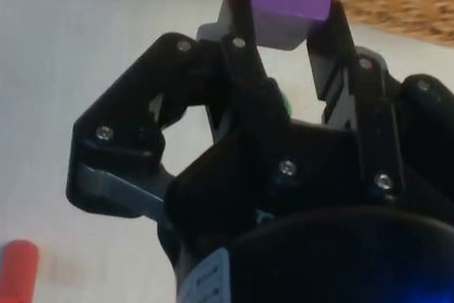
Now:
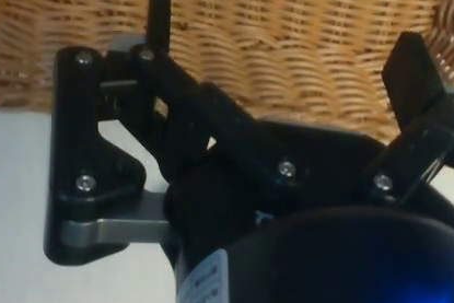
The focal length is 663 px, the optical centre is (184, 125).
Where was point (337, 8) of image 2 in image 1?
out of view
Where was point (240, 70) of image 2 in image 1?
out of view
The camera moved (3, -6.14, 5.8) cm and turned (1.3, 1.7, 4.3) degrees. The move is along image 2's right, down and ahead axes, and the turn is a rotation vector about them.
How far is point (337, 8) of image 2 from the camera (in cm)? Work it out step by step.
In image 1: out of view, so can't triangulate
Depth by eye ≈ 34.4 cm
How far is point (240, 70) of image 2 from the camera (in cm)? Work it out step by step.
In image 1: out of view, so can't triangulate
Depth by eye ≈ 33.0 cm
